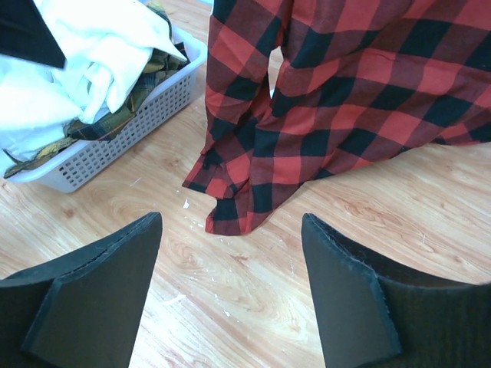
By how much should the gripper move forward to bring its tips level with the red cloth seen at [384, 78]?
24.6 centimeters.

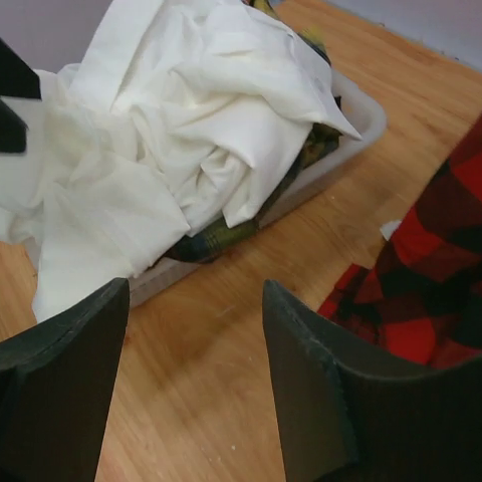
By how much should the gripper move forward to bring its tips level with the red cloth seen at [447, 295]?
8.1 centimeters.

